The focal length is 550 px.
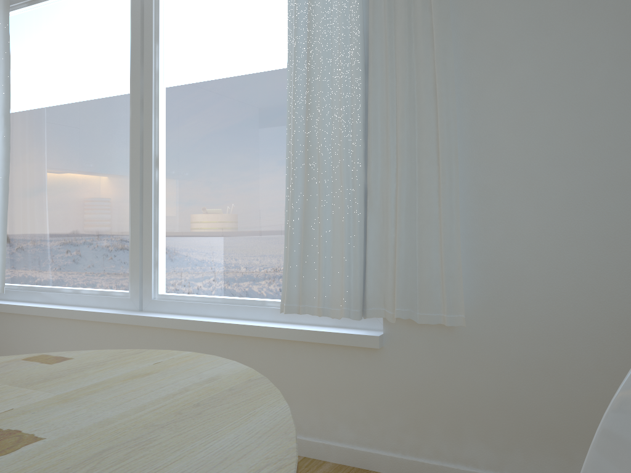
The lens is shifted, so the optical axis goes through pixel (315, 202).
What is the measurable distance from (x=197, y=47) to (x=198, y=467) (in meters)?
2.52

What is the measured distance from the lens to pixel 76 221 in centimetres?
316

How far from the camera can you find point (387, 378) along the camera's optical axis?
7.13 feet

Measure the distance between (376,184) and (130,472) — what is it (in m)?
1.67

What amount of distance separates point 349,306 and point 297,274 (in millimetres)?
288

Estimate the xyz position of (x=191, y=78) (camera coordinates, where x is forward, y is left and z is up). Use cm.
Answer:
(281, 64, 64)

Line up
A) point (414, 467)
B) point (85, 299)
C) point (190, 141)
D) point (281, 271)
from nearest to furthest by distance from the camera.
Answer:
1. point (414, 467)
2. point (281, 271)
3. point (190, 141)
4. point (85, 299)

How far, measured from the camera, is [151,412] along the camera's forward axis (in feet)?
2.43

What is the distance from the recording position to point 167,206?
285cm

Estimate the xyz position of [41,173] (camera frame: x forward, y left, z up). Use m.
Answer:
(3.31, 1.66, 0.17)

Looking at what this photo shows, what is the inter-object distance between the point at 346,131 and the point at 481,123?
0.52m

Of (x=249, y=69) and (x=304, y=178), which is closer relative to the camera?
(x=304, y=178)

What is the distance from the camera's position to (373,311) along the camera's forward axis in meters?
2.11

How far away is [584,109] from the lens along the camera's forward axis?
1888mm

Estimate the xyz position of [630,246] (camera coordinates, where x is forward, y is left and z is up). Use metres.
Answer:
(1.81, -1.05, -0.15)

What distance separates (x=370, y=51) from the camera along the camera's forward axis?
85.4 inches

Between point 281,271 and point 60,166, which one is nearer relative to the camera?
point 281,271

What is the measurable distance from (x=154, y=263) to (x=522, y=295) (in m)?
1.82

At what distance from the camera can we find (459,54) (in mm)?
2092

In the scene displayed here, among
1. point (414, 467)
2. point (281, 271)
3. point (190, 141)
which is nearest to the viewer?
point (414, 467)

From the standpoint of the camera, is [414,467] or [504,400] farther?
[414,467]

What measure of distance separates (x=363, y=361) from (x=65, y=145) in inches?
86.0

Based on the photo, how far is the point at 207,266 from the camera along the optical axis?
2714 mm
